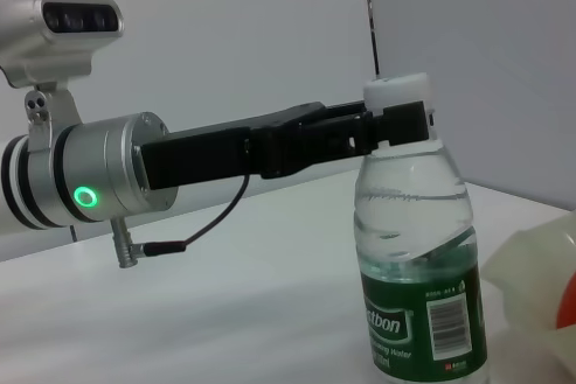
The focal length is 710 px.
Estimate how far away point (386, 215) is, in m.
0.345
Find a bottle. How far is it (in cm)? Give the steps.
Location: (416, 245)
Edge pixels: (359, 260), (476, 244)
Size in the image = √((476 - 359)² + (260 - 244)²) = 118 px
Real size ≈ 5.8 cm
Depth = focal length × real size / size in the image = 710 × 5.8 / 118 = 34.9 cm
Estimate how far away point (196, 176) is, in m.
0.369
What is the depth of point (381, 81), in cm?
34.1
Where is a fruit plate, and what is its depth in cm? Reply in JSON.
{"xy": [533, 267], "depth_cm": 43.8}
